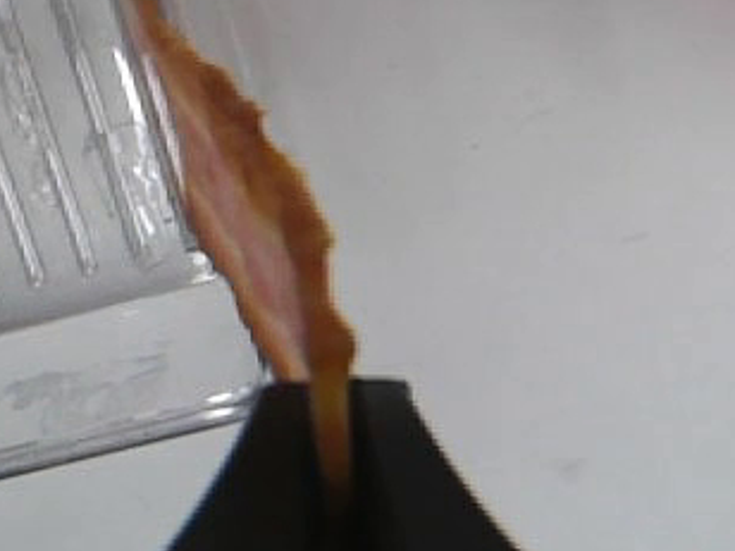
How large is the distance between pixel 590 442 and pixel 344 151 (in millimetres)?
85

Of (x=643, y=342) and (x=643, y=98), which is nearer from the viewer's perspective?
(x=643, y=98)

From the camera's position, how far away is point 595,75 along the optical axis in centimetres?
23.2

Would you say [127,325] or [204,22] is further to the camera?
[127,325]

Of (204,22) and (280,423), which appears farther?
(204,22)

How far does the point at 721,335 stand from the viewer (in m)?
0.255

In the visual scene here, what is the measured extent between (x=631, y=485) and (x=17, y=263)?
0.140 m

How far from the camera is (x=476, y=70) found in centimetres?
23.0

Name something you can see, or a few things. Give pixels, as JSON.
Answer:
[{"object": "bacon strip", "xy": [261, 223]}]

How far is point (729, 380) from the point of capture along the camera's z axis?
0.848 feet

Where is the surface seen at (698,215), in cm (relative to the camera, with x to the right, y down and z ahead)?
(6.7, -1.2, 24.4)

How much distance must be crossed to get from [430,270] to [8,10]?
100 millimetres

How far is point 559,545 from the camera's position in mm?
272

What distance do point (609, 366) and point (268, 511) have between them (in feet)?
0.571

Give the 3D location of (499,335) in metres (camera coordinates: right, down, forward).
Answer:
(0.028, 0.012, 0.253)

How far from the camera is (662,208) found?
243mm

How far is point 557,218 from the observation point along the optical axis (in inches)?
9.58

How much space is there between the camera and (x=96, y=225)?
238mm
